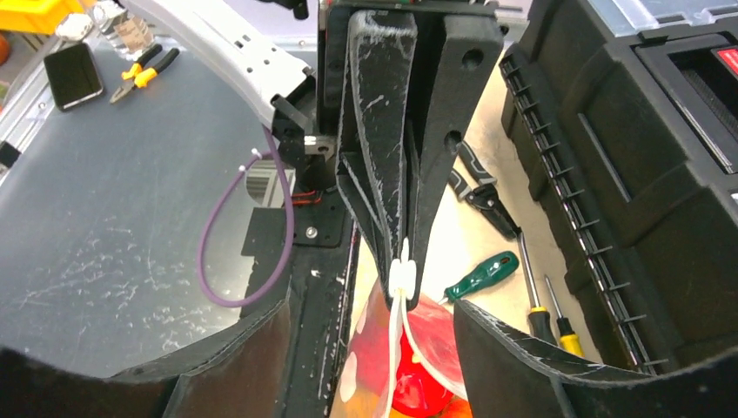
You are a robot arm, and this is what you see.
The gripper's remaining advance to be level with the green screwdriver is 6.8 in.
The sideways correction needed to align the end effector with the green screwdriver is 5.4 in to the right.
